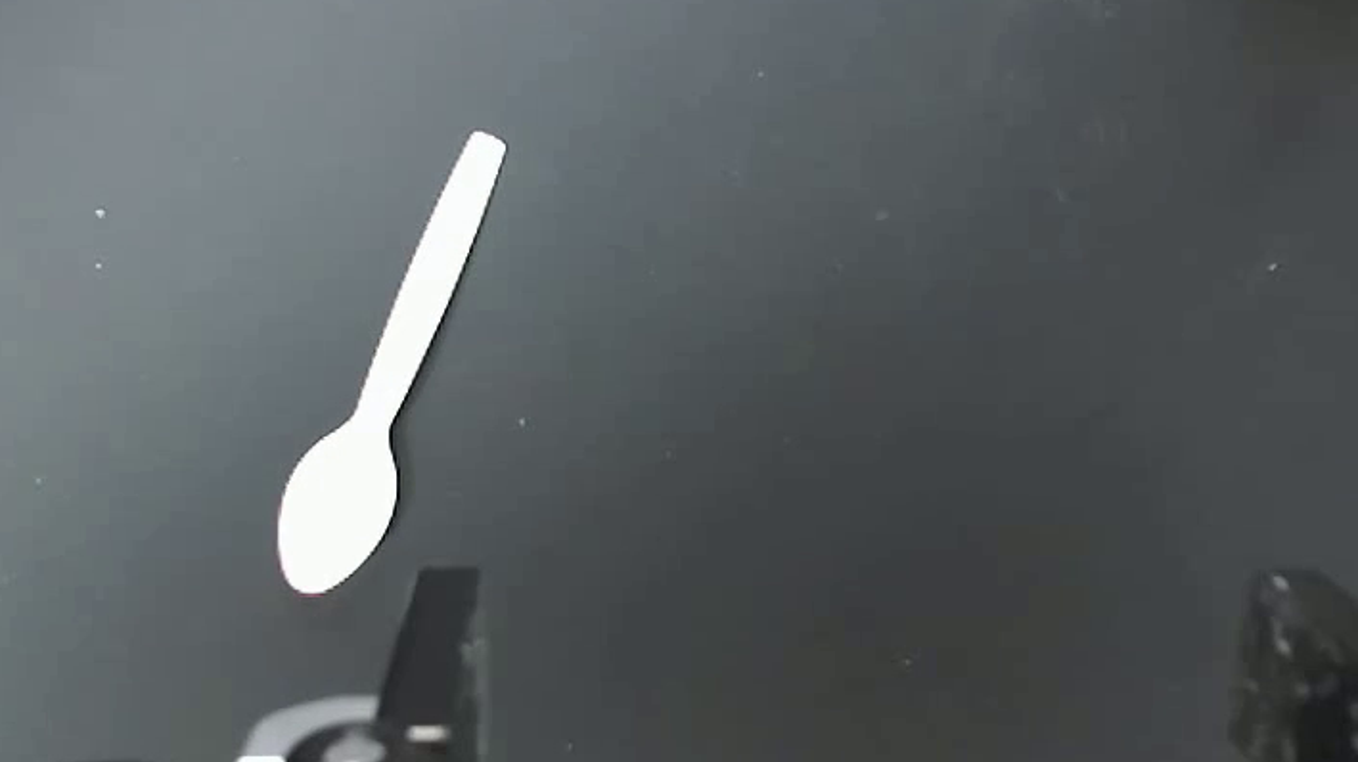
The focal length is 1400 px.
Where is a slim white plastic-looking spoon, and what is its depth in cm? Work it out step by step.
Location: (339, 489)
Edges: (299, 591), (499, 141)
Span in pixels = sqrt((499 - 299)^2 + (591 - 141)^2) = 492 px
Physical span: about 15.2 cm
Distance = focal length * physical span / span in pixels = 1400 * 15.2 / 492 = 43.3 cm
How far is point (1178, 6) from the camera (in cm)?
39.5
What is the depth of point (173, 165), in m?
0.40
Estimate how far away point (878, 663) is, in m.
0.45
